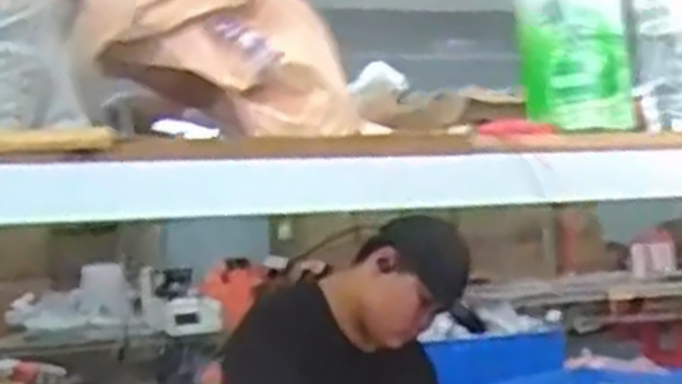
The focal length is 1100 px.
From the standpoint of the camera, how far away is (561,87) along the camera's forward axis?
0.953 m

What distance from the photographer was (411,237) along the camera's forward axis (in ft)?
6.649

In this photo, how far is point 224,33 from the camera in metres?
0.888

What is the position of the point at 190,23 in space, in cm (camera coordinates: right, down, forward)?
(-12.2, -13.7, 88.5)

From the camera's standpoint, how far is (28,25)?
862 millimetres

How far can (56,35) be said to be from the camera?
0.891 m

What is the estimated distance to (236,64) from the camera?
906 mm

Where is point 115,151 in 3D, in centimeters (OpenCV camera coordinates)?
(-14.9, -2.7, 72.0)

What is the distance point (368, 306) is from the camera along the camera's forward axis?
2.033 metres

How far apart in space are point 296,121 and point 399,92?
0.319 m

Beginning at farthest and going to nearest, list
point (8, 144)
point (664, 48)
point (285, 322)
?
point (285, 322) → point (664, 48) → point (8, 144)

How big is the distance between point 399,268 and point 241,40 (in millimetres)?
1184

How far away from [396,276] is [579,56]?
43.94 inches

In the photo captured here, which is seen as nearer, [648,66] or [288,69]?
[288,69]

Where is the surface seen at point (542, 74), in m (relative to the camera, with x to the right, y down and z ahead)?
(0.172, -0.101, 0.954)

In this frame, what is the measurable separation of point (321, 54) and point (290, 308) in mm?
1155

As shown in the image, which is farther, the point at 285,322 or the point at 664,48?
the point at 285,322

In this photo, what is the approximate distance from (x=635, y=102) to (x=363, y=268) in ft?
3.551

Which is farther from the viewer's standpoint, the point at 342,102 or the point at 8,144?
the point at 342,102

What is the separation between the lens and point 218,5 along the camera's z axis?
2.944 ft

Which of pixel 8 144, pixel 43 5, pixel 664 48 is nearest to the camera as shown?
pixel 8 144

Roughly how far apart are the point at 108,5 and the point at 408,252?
1232 millimetres

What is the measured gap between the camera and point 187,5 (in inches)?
34.79
